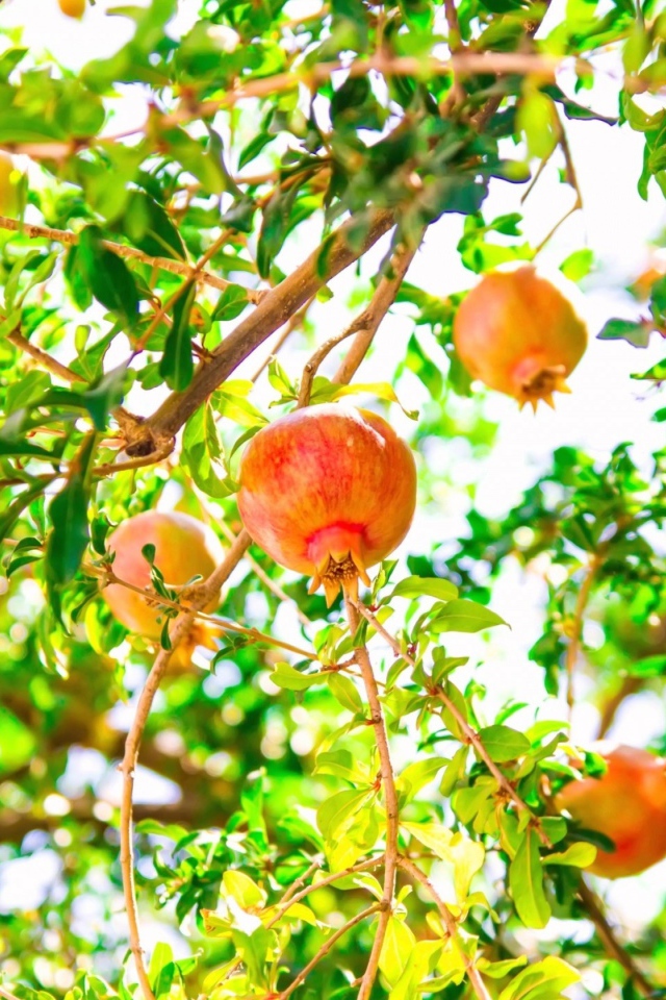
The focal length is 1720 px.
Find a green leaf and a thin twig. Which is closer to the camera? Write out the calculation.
Green leaf: at (71, 518), depth ≈ 74.4 cm
Thin twig: at (463, 726), depth ≈ 88.9 cm
Depths: 74.4 < 88.9
Closer to the camera: green leaf
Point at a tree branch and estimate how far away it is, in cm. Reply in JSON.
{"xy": [264, 322], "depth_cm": 85.6}
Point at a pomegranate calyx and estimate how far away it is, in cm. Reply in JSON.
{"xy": [338, 560], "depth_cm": 86.2}
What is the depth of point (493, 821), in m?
0.957
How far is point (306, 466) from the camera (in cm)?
85.0
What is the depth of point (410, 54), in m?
0.688
